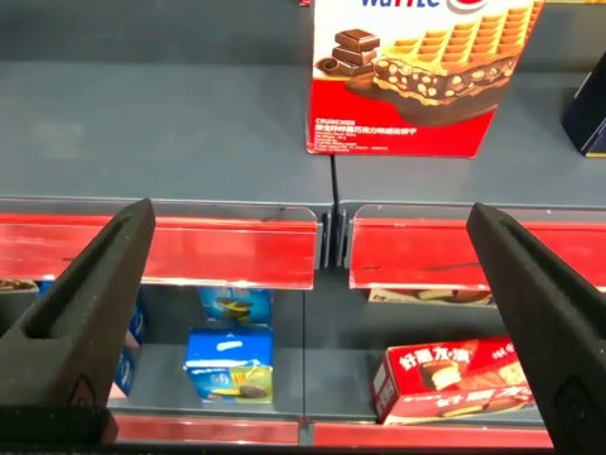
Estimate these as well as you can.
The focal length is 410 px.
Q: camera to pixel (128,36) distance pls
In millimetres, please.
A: 329 mm
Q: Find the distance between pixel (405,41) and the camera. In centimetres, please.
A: 19.1 cm
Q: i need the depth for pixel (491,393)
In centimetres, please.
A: 47.2 cm
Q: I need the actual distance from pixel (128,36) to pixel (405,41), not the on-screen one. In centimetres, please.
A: 24.6 cm
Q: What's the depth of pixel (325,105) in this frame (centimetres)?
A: 21.7 cm
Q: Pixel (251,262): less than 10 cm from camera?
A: No
